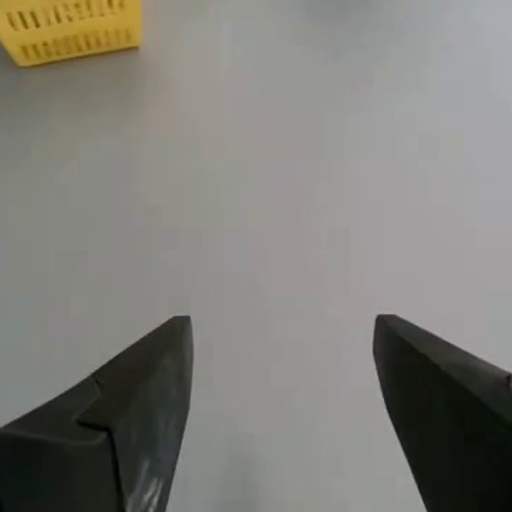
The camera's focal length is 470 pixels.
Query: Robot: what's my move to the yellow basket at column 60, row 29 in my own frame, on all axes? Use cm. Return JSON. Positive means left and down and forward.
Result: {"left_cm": 13.2, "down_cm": -9.1, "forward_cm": 24.2}
